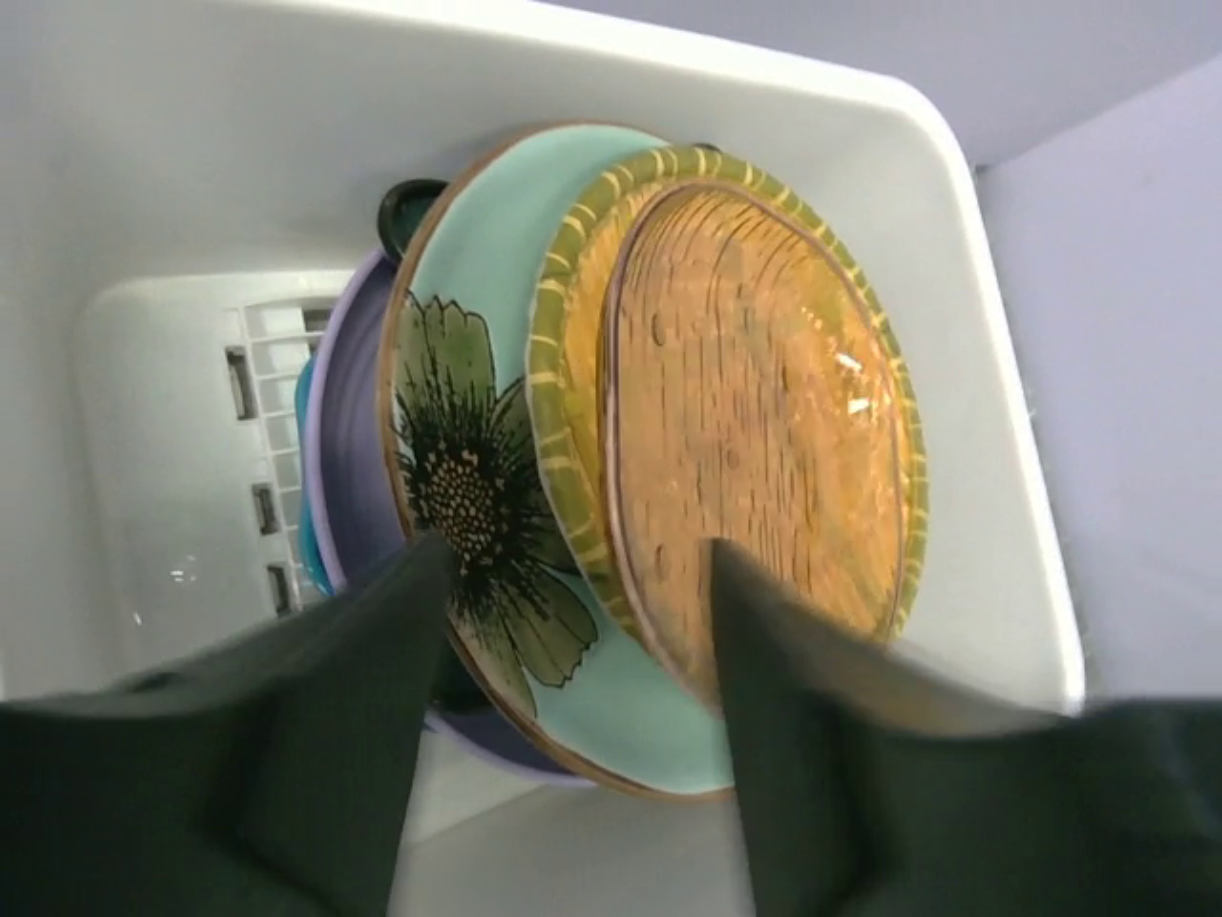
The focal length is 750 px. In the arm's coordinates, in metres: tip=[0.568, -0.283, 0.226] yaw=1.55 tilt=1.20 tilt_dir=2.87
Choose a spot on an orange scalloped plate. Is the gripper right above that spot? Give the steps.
Orange scalloped plate: at (764, 421)
Where the gripper would land: (498, 568)
Gap right in the image ≈ 0.098 m
Gap up in the image ≈ 0.056 m
Image right, in the arm's axes = (cos(yaw), sin(yaw)) = (cos(1.55), sin(1.55)) = (0.021, 1.000)
Image up, in the arm's axes = (-sin(yaw), cos(yaw)) = (-1.000, 0.021)
Move = gap right × image right + gap up × image up = 0.098 × (0.021, 1.000) + 0.056 × (-1.000, 0.021) = (-0.054, 0.099) m
Target = tip + move = (0.568, -0.283) + (-0.054, 0.099) = (0.514, -0.184) m
Length of the move = √((-0.054)² + 0.099²) = 0.113 m
Lined up (within 0.02 m)? 0.113 ≥ 0.02, so no
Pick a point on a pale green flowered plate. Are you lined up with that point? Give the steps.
Pale green flowered plate: at (468, 459)
Where the gripper would land: (498, 568)
Gap right in the image ≈ -0.009 m
Gap up in the image ≈ 0.027 m
Image right, in the arm's axes = (cos(yaw), sin(yaw)) = (cos(1.55), sin(1.55)) = (0.021, 1.000)
Image up, in the arm's axes = (-sin(yaw), cos(yaw)) = (-1.000, 0.021)
Move = gap right × image right + gap up × image up = -0.009 × (0.021, 1.000) + 0.027 × (-1.000, 0.021) = (-0.027, -0.008) m
Target = tip + move = (0.568, -0.283) + (-0.027, -0.008) = (0.541, -0.291) m
Length of the move = √((-0.027)² + (-0.008)²) = 0.028 m
Lined up (within 0.02 m)? 0.028 ≥ 0.02, so no
